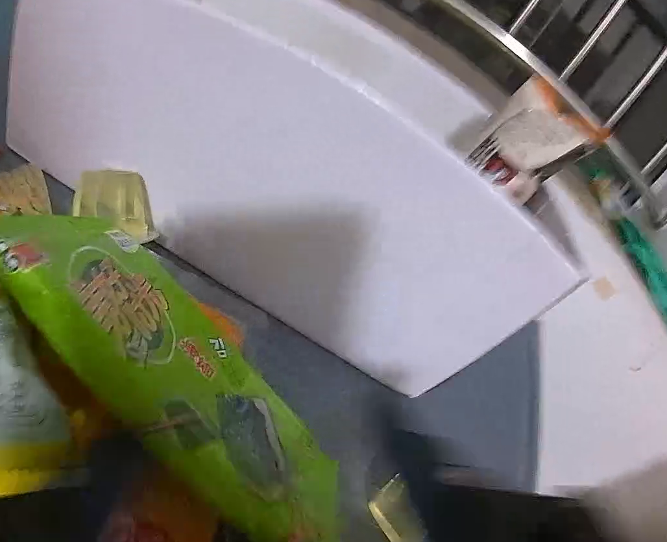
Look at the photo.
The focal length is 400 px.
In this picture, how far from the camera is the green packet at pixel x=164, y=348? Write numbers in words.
One hundred seven millimetres.
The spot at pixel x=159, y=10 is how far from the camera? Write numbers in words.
One hundred twelve millimetres.
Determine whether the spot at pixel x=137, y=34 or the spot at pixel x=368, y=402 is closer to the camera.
The spot at pixel x=137, y=34.
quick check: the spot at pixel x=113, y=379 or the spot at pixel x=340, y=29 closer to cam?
The spot at pixel x=113, y=379.
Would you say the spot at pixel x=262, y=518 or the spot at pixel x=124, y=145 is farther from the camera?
The spot at pixel x=124, y=145.
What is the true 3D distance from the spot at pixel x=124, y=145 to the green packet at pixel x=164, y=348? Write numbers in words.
One hundred millimetres.
